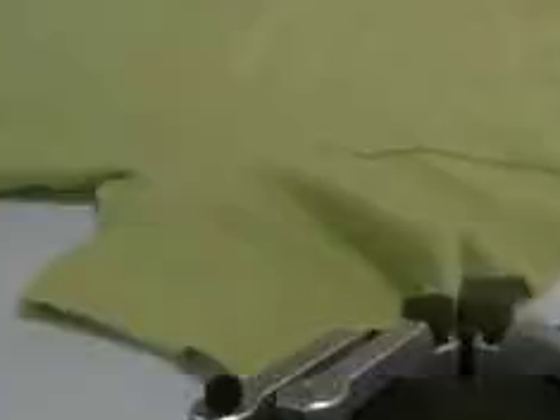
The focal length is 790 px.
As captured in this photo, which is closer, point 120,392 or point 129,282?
point 120,392

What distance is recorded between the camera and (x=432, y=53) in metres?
0.360

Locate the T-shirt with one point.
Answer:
(308, 70)

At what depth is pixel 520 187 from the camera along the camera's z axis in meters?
0.270

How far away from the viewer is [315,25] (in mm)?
406

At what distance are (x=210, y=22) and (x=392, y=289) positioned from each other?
230 millimetres

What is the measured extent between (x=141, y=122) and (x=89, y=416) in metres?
0.152

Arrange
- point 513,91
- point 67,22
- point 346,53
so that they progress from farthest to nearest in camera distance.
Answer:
point 67,22, point 346,53, point 513,91

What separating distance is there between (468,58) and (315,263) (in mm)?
142

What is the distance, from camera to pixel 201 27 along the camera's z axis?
42.8 centimetres

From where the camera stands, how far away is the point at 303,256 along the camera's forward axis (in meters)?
0.268

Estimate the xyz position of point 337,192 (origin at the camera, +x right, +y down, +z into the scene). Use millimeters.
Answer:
(21, -6, 279)

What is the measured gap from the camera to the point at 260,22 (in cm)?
42.0

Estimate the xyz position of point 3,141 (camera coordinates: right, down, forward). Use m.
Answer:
(-0.114, -0.030, 0.360)

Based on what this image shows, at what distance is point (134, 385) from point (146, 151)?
0.119 m

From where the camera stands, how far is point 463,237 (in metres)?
0.254

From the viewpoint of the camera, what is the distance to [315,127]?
1.078ft

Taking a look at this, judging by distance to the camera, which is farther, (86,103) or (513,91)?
(86,103)
